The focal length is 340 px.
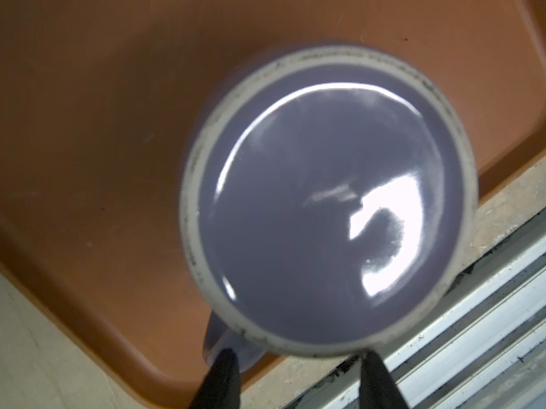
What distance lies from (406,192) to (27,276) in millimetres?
169

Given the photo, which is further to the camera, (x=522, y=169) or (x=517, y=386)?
(x=517, y=386)

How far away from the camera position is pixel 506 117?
0.538 ft

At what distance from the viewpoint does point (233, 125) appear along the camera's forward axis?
0.08 m

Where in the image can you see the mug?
(326, 199)

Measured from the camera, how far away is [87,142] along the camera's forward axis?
161 millimetres

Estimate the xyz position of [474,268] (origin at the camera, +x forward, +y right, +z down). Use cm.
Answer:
(19.7, 12.2, 3.6)

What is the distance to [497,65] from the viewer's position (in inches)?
6.18

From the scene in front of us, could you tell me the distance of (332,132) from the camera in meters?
0.08

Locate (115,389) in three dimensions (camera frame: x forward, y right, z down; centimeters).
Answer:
(19.9, -8.1, 9.1)

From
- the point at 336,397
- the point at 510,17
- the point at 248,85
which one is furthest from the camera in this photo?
the point at 336,397

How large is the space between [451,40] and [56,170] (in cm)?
19.2

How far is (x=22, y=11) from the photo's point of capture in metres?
0.15

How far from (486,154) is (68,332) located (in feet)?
0.72

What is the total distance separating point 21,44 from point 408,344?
0.786 ft

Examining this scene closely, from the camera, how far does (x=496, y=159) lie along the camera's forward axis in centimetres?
16.9

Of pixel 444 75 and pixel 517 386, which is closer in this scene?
pixel 444 75

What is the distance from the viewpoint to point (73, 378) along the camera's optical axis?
0.20 meters
